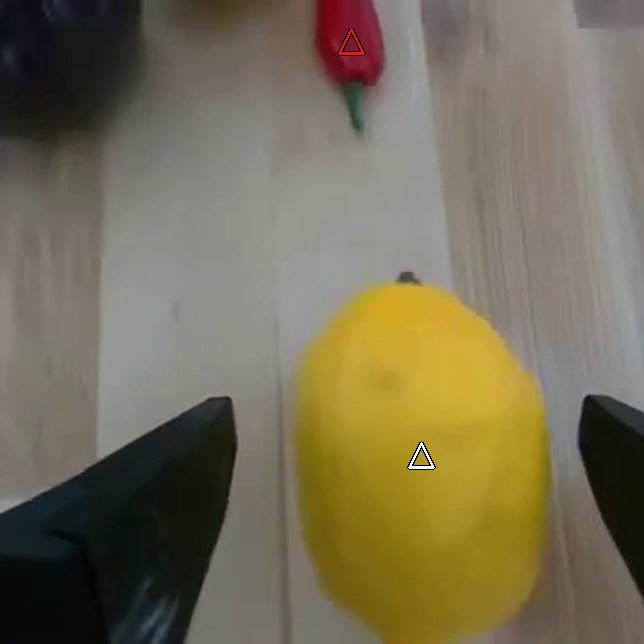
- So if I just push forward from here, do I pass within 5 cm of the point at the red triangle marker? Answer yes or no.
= No
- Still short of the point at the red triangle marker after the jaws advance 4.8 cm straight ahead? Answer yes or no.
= Yes
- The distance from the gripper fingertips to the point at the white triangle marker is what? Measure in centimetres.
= 1.8
